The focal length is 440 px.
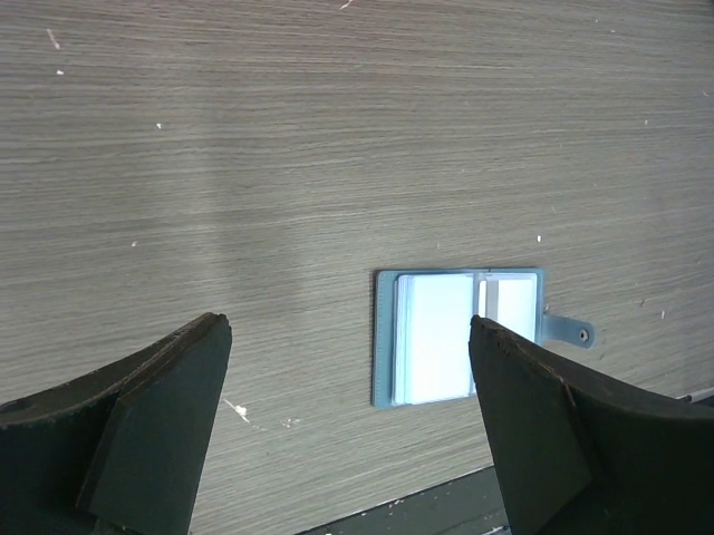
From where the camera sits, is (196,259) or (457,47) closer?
(196,259)

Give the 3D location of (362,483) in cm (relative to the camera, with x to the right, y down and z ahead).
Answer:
(0.3, 16.0, 32.8)

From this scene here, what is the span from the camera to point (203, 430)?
4.75 inches

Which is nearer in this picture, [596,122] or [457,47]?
[457,47]

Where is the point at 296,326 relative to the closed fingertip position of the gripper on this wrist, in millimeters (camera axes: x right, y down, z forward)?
(-39, 20, 151)

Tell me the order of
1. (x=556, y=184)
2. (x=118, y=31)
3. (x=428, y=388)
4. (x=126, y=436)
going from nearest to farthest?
(x=126, y=436)
(x=118, y=31)
(x=428, y=388)
(x=556, y=184)

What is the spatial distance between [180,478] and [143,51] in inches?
9.78

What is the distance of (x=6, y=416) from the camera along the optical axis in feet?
0.204

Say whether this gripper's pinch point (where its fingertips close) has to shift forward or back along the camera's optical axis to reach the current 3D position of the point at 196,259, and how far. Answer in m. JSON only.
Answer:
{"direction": "forward", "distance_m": 0.124}

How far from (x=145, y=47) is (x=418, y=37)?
0.615 ft

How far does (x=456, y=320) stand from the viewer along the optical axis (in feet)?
1.100

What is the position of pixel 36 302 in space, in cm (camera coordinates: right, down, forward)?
(-18.1, 1.8, 24.3)

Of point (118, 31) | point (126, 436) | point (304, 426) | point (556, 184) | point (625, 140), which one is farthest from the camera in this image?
point (625, 140)

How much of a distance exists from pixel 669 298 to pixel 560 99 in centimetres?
24.1

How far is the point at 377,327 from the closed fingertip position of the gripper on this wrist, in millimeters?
174

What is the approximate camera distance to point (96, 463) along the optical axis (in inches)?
2.80

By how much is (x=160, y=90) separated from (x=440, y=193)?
0.666 feet

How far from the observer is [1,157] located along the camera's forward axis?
0.233m

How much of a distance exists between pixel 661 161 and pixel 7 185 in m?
0.531

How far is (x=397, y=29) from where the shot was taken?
31.5 centimetres

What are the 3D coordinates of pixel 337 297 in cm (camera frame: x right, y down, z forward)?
(-1.5, 1.9, 31.1)

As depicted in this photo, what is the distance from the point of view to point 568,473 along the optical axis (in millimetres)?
80

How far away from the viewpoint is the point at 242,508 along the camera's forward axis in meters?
0.295

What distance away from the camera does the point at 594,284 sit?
1.329 feet

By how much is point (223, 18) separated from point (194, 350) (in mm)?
241

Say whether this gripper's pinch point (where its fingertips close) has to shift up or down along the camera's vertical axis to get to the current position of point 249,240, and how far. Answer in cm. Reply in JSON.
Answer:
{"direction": "up", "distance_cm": 3.8}

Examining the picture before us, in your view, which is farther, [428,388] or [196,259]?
[428,388]
